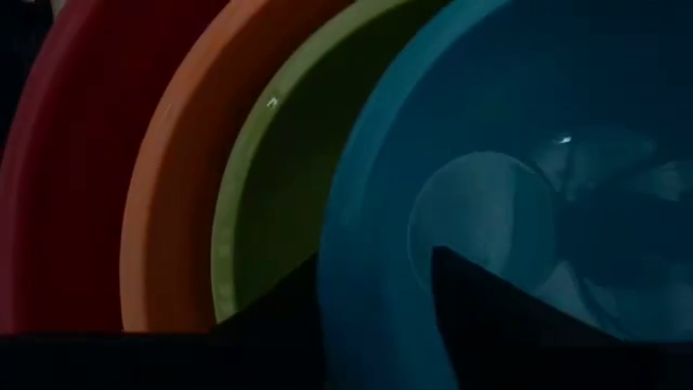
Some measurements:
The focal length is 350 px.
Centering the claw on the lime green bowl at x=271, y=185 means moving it 36 mm to the left and 18 mm up.
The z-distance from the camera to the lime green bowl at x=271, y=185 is 116 mm.
